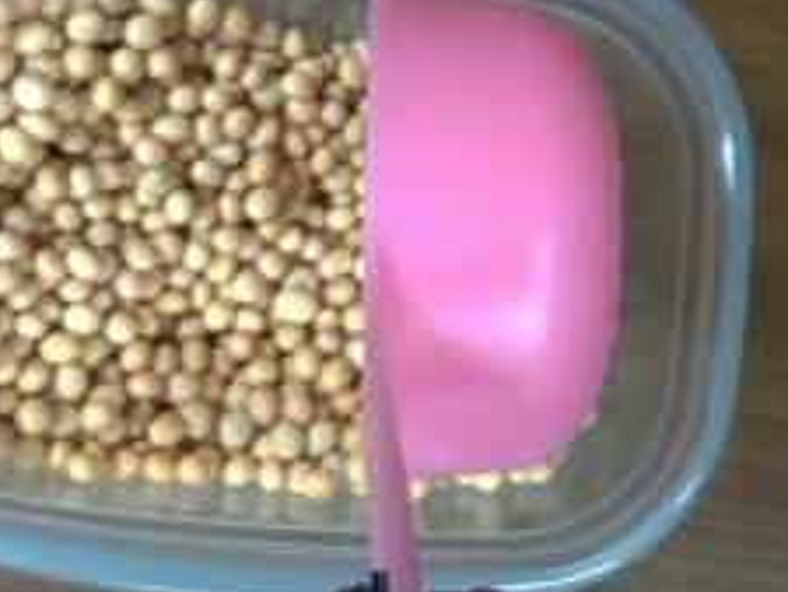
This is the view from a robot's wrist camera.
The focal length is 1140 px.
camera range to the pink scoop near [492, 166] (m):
0.14
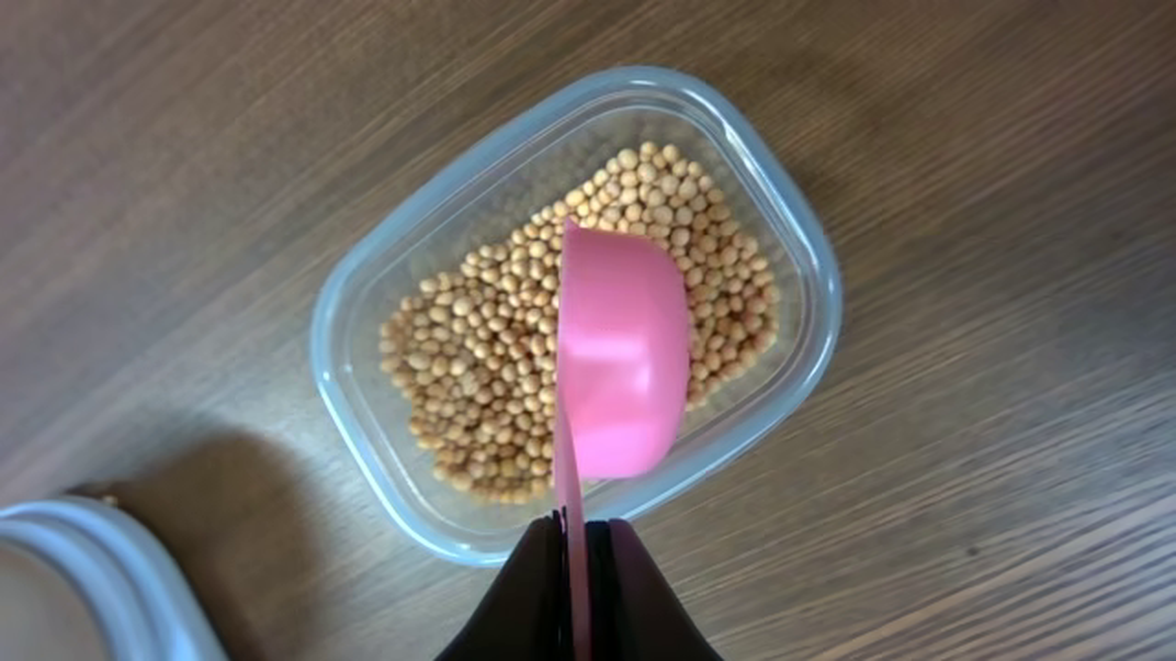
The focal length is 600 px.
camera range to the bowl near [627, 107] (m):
0.18
